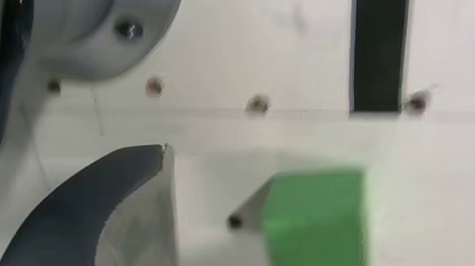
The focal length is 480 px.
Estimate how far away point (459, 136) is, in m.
0.194
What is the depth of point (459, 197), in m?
0.207
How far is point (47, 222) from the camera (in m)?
0.093
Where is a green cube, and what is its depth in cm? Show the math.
Pixel: (316, 231)
Edge pixels: (264, 234), (366, 229)
Size in pixels = √((366 − 264)² + (234 − 229)²) = 102 px
True size ≈ 4.1 cm
Distance = focal length × true size / size in pixels = 480 × 4.1 / 102 = 19.3 cm
